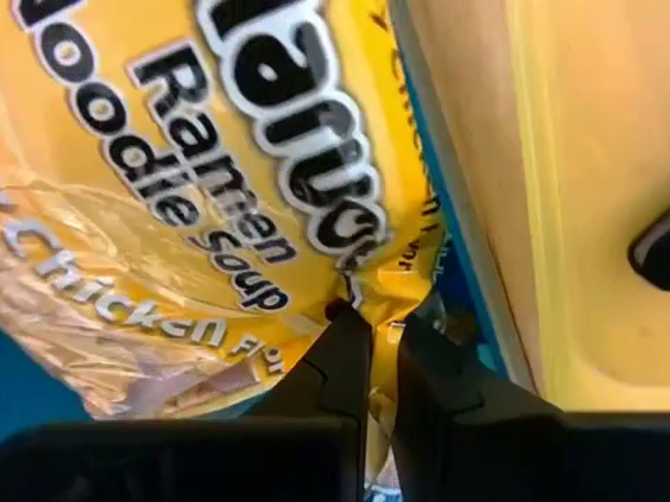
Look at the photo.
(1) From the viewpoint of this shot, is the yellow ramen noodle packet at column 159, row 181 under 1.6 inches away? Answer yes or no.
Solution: No
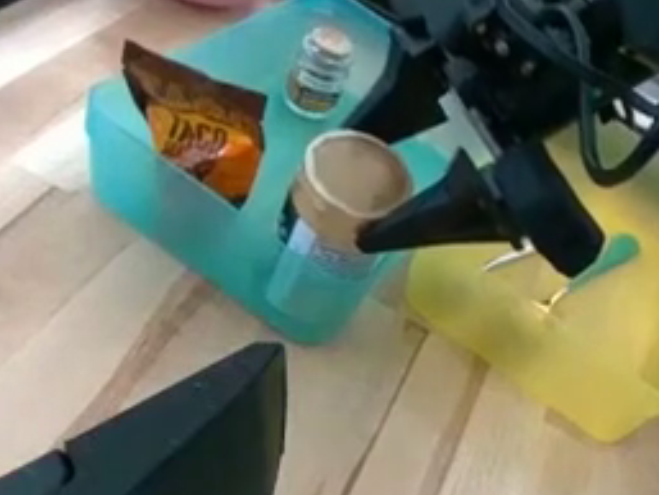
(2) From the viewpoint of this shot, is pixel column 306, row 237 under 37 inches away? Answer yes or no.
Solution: Yes
